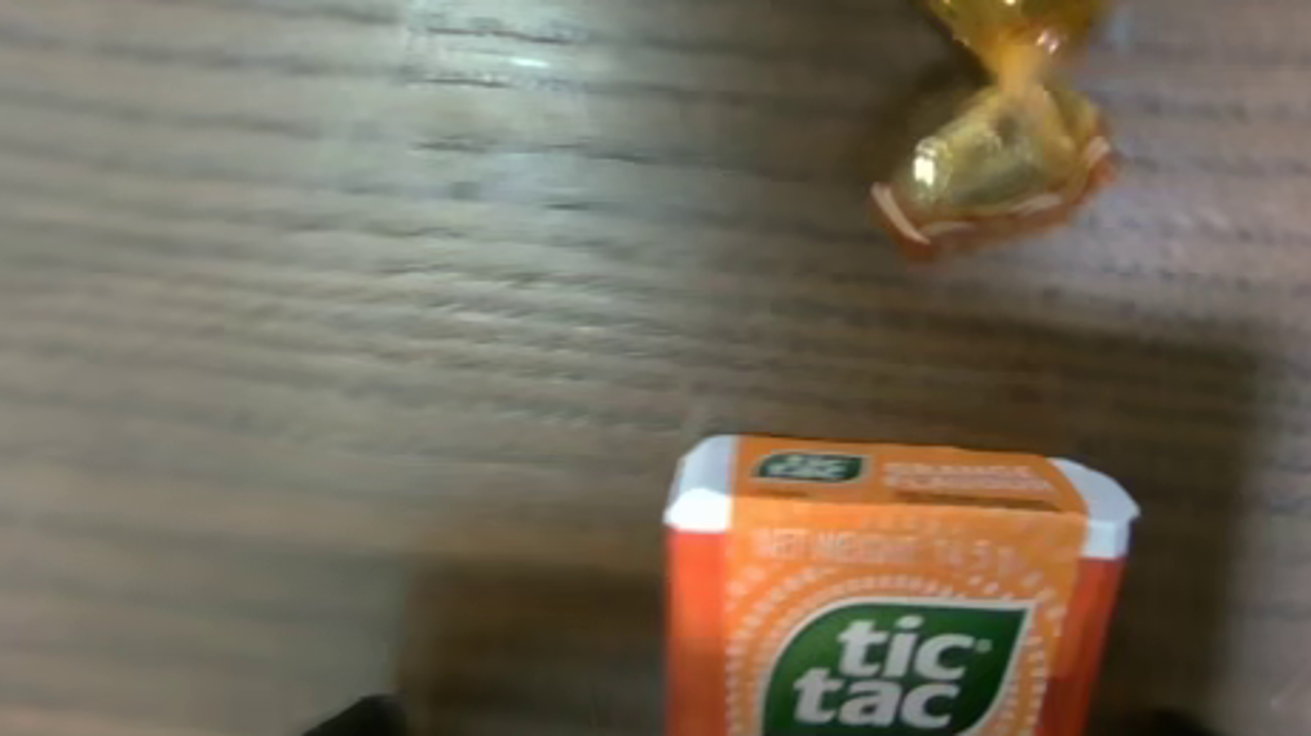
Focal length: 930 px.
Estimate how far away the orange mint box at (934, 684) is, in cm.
8.4
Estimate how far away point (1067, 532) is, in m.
0.08
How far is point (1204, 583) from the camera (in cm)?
9.2
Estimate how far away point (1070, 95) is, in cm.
7.6
